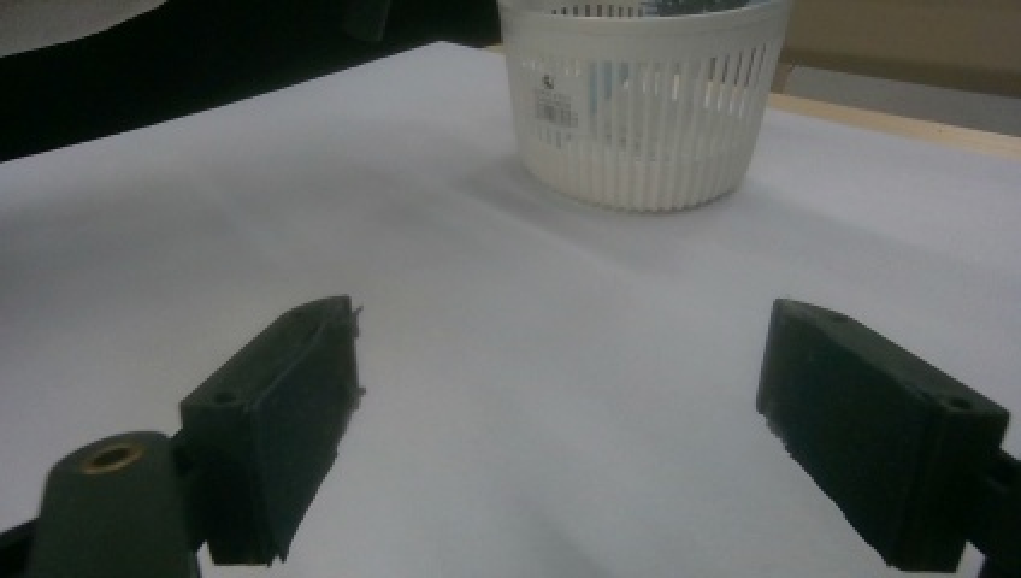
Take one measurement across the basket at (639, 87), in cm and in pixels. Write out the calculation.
True size ≈ 13.5 cm
Edge pixels: (514, 105), (764, 105)
Size in pixels = 764 - 514 = 250 px
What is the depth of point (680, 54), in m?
0.238
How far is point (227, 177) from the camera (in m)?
0.376
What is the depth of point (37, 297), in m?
0.275
